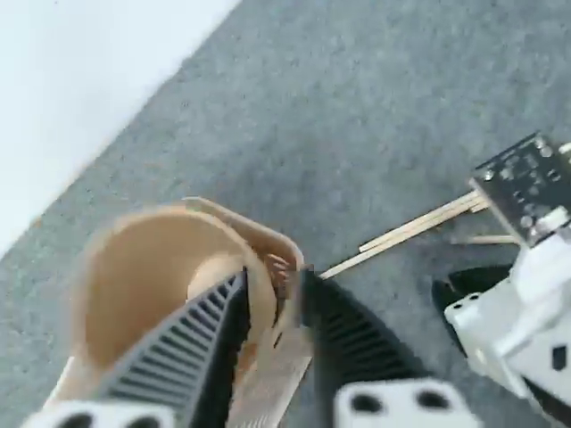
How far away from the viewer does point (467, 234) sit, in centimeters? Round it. 32 cm
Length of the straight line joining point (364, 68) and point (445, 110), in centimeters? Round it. 8 cm
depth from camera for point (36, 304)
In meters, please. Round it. 0.37 m
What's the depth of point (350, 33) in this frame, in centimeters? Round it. 39 cm
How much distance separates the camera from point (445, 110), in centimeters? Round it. 35 cm
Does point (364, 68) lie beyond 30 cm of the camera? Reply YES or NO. YES
